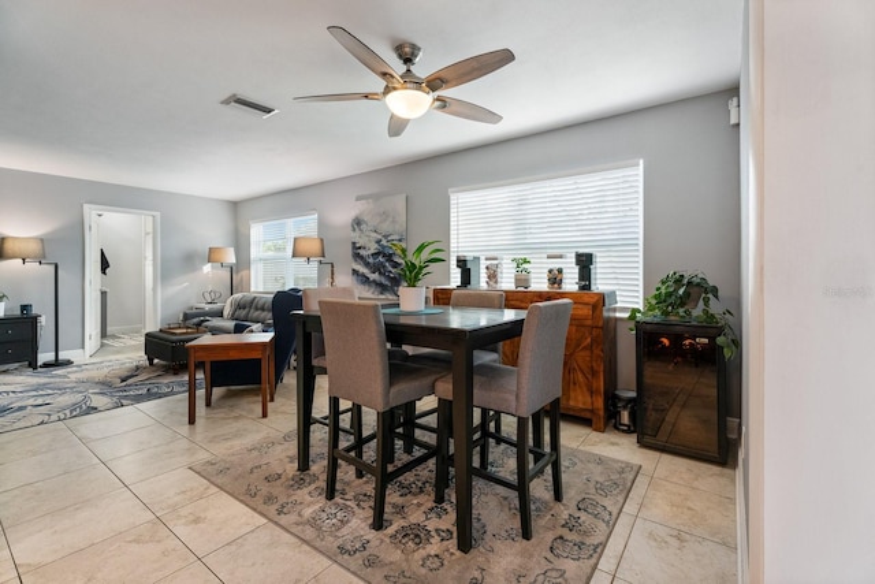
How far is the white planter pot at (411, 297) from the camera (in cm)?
238.7
